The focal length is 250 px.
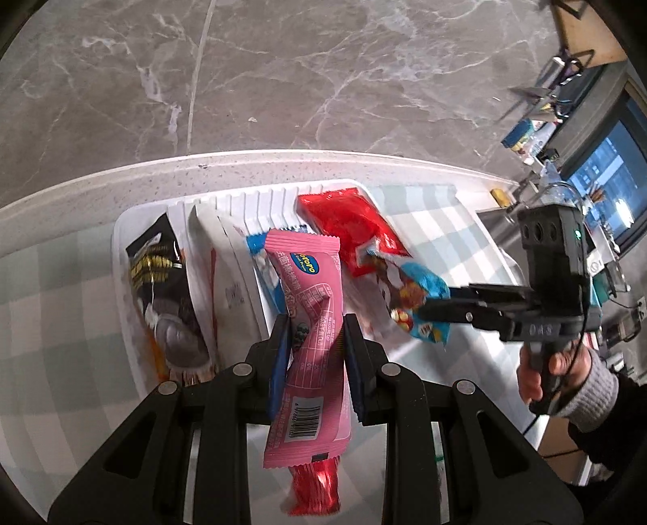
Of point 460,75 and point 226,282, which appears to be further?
point 460,75

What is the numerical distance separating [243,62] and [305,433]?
0.831 ft

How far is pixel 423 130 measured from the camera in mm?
342

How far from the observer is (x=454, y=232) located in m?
0.471

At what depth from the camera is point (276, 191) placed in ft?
0.917

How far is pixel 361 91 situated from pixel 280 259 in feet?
0.749

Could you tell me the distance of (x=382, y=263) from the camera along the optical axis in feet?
0.806

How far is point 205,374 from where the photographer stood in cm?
14.0

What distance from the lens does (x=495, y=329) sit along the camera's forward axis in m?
0.153

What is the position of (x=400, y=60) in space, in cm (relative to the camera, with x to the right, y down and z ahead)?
(9.0, -22.4, 20.3)

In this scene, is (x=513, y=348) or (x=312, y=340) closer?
(x=312, y=340)

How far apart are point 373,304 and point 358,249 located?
0.210 ft

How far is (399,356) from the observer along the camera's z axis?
0.876ft

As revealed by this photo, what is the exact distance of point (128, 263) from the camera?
0.562 ft

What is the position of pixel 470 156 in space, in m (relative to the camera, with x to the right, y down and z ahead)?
(0.381, -0.259, 0.506)

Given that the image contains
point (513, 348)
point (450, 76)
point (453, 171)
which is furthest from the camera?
point (453, 171)

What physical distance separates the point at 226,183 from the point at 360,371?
23.9 cm
